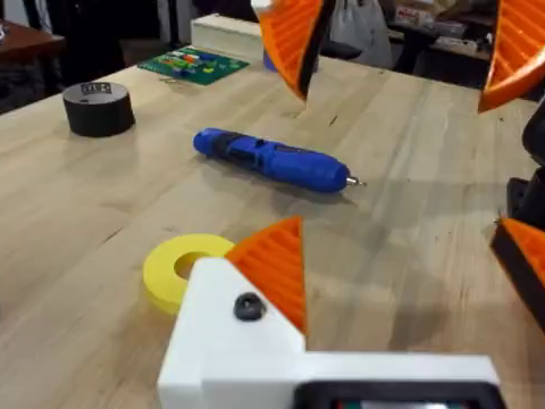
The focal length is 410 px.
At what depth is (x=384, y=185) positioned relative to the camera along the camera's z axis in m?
0.529

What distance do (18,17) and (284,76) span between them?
8.982ft

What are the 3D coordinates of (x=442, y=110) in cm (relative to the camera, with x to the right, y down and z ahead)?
(31.6, -17.4, 75.0)

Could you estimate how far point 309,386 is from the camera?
9.6 cm

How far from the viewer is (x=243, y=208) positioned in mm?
473

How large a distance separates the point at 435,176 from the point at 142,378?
0.438m

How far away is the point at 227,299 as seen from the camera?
0.447ft

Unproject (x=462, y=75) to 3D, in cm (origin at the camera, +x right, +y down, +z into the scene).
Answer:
(82.4, -55.8, 174.3)

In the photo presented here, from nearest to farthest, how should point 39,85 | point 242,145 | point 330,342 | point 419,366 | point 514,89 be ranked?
point 419,366 → point 514,89 → point 330,342 → point 242,145 → point 39,85

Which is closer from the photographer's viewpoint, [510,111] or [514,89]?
[514,89]

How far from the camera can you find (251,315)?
0.421 ft

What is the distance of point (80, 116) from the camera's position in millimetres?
571

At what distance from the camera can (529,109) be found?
788 millimetres

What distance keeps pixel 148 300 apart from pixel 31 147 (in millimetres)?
323

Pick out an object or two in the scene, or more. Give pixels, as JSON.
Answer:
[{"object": "yellow disc", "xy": [183, 269]}]

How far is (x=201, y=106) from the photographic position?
0.696 m

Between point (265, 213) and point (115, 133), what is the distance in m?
0.267

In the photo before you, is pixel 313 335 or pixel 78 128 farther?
pixel 78 128
